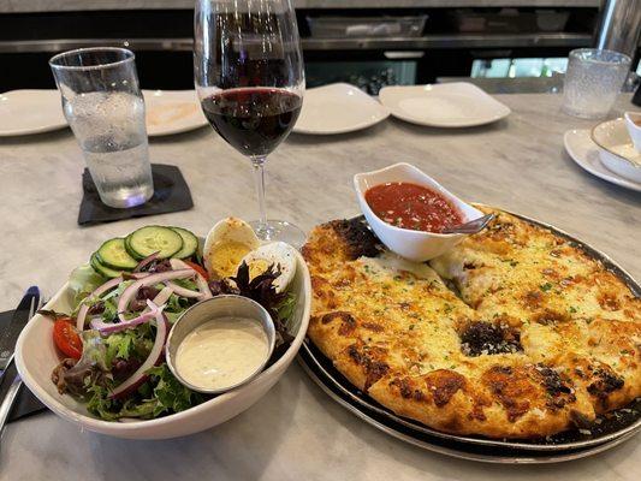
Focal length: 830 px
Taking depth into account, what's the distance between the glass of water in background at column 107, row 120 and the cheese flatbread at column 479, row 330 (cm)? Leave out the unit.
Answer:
39.6
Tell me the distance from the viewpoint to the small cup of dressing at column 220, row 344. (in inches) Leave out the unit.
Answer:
20.5
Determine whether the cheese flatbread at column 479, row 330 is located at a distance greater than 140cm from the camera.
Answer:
no
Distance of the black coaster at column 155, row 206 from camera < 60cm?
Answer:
no
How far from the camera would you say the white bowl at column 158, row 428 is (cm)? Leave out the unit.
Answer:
47.8
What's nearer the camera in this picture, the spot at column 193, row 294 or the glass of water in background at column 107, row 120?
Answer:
spot at column 193, row 294
